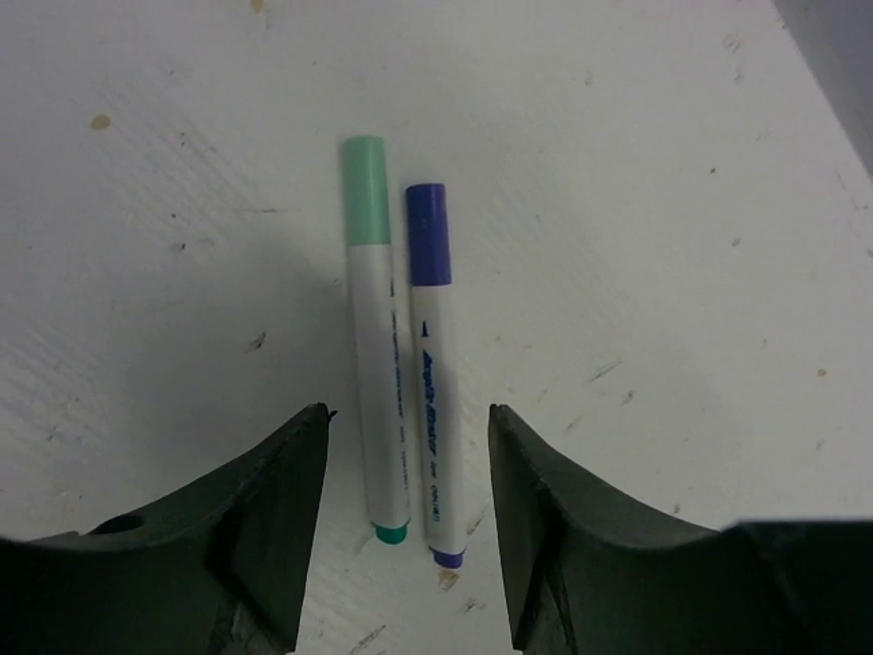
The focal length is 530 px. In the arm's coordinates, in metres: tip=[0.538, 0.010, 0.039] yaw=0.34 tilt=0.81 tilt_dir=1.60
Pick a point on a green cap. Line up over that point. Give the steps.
Green cap: pixel (364, 178)
Spot straight below the gripper: (398, 405)
Error right in the image: about -0.012 m
Error up in the image: about 0.069 m
Image right, in the arm's axes = (cos(yaw), sin(yaw)) = (cos(0.34), sin(0.34)) = (0.943, 0.333)
Image up, in the arm's axes = (-sin(yaw), cos(yaw)) = (-0.333, 0.943)
Move = error right * image right + error up * image up = -0.012 * (0.943, 0.333) + 0.069 * (-0.333, 0.943) = (-0.034, 0.061) m
Goal = tip + move = (0.538, 0.010) + (-0.034, 0.061) = (0.504, 0.071) m
Length of the move = sqrt((-0.034)^2 + 0.061^2) = 0.070 m
Lined up already (within 0.02 m)? 0.070 >= 0.02, so no
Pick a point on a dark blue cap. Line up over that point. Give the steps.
Dark blue cap: pixel (426, 198)
Spot straight below the gripper: (398, 405)
Error right in the image: about 0.007 m
Error up in the image: about 0.063 m
Image right, in the arm's axes = (cos(yaw), sin(yaw)) = (cos(0.34), sin(0.34)) = (0.943, 0.333)
Image up, in the arm's axes = (-sin(yaw), cos(yaw)) = (-0.333, 0.943)
Move = error right * image right + error up * image up = 0.007 * (0.943, 0.333) + 0.063 * (-0.333, 0.943) = (-0.014, 0.062) m
Goal = tip + move = (0.538, 0.010) + (-0.014, 0.062) = (0.524, 0.072) m
Length of the move = sqrt((-0.014)^2 + 0.062^2) = 0.064 m
Lined up already (within 0.02 m)? 0.064 >= 0.02, so no
